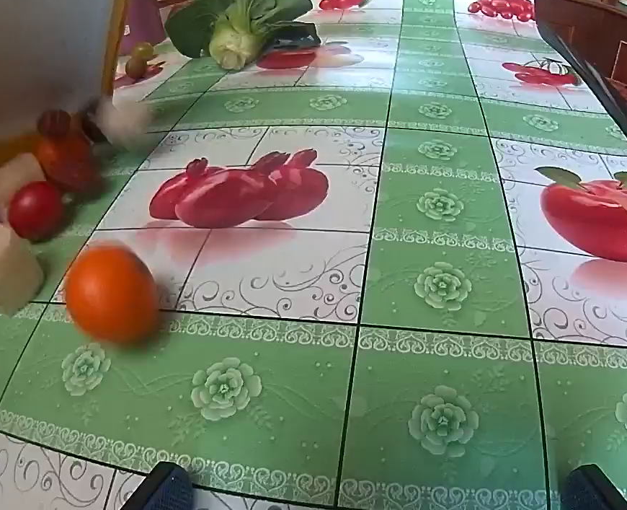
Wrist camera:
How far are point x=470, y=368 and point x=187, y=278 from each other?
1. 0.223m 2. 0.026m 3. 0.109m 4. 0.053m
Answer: 3.
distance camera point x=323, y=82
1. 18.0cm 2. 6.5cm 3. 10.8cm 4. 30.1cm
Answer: 4.
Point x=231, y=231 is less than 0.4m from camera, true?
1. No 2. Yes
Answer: 2.
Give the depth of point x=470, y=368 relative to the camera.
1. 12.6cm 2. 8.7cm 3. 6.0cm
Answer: 1.
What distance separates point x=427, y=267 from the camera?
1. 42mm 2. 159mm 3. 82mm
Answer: 2.
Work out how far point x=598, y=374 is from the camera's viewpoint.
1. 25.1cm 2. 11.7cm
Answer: 2.
